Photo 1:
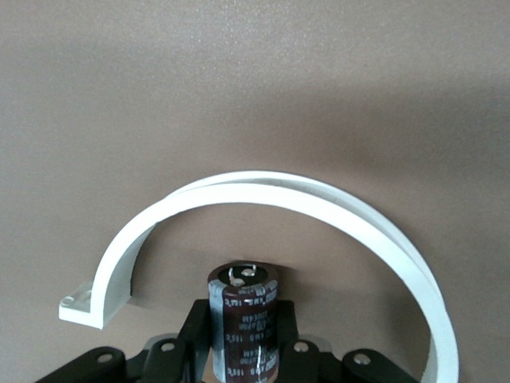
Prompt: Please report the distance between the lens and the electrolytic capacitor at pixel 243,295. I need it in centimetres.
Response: It's 13.4 centimeters away.

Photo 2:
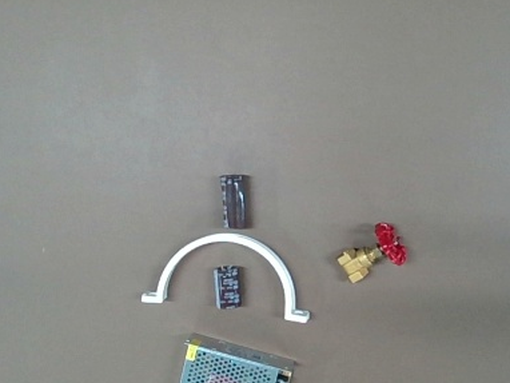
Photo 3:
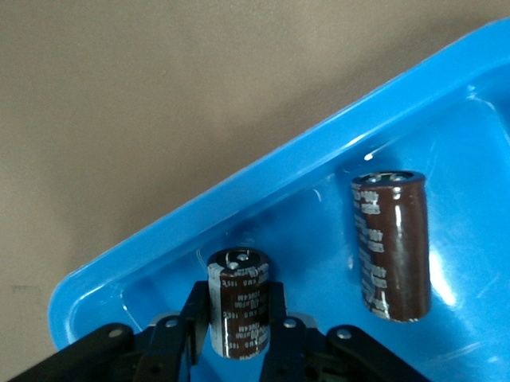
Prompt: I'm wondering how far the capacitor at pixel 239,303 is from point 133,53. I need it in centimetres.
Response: It's about 12.8 centimeters.

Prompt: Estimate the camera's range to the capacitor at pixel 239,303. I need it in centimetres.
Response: It's 13.8 centimeters away.

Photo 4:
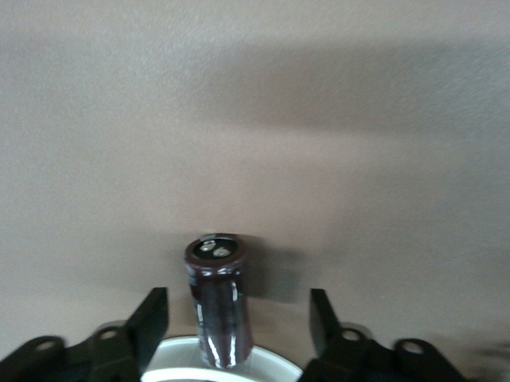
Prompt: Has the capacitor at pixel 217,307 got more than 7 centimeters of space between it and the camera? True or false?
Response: true

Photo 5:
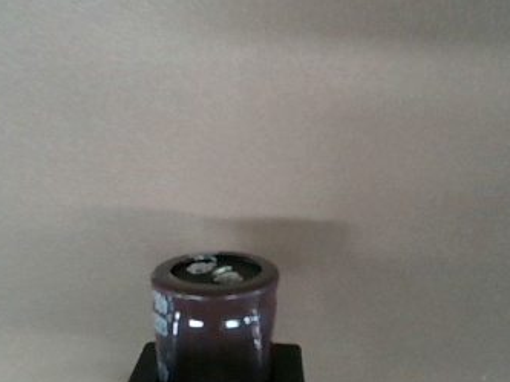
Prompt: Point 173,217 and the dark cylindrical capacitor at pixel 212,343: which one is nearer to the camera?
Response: The closer one is the dark cylindrical capacitor at pixel 212,343.

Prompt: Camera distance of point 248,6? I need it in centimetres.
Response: 14.9 centimeters or so.

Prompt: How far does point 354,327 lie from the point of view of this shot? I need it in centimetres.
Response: I'd say 18.1 centimeters.

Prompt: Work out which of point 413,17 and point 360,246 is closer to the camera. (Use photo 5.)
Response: It looks like point 413,17 is nearer.

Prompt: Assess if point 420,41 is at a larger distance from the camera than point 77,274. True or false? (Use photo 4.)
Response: false

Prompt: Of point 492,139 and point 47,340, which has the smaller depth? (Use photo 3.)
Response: Point 492,139 sits closer.

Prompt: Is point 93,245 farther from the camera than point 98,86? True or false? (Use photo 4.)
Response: true

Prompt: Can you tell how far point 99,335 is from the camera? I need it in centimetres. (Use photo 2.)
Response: Point 99,335 sits about 64.8 centimeters away.

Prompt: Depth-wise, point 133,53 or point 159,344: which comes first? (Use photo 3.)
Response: Point 159,344, by the look of it.

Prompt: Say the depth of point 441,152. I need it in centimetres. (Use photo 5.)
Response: Maybe 15.7 centimeters.

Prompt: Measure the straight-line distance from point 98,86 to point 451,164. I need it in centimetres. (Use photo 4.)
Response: Around 16.1 centimeters.

